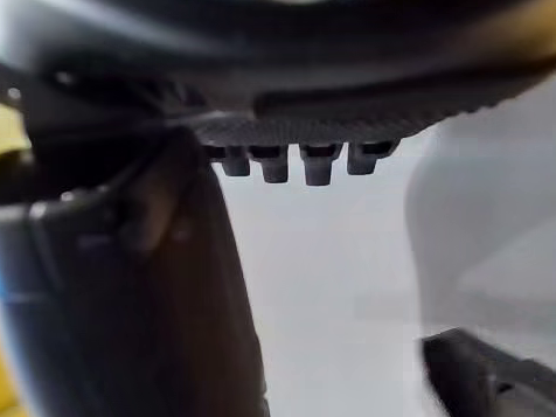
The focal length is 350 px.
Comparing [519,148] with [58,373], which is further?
[519,148]

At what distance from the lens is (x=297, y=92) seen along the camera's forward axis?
51 mm

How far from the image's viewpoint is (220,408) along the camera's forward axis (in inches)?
2.49

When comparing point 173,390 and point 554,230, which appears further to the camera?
point 554,230

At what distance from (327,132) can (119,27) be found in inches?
1.50

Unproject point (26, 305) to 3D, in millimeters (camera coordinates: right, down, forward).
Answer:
(-34, 13, 46)

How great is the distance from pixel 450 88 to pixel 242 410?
0.07m

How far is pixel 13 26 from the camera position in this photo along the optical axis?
0.144 ft

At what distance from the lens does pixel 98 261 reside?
0.05 metres

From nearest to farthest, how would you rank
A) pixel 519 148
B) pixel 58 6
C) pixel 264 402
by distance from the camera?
pixel 58 6
pixel 264 402
pixel 519 148

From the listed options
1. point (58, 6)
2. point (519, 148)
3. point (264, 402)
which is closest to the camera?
point (58, 6)

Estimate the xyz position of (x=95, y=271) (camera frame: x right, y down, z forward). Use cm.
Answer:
(-2.5, 0.9, 4.7)

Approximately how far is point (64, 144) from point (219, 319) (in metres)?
0.04

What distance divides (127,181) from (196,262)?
1.8 cm

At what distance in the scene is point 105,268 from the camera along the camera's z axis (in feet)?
0.16

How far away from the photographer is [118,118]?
0.05 meters

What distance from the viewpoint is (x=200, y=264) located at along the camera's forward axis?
0.189 feet

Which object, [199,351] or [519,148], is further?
[519,148]

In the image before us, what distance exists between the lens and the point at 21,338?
1.88 inches

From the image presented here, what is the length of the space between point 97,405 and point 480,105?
7.5 centimetres

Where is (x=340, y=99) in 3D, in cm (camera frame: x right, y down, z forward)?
(0.9, -1.6, 5.2)

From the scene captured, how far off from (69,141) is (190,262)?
0.083ft

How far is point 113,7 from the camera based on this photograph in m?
0.06
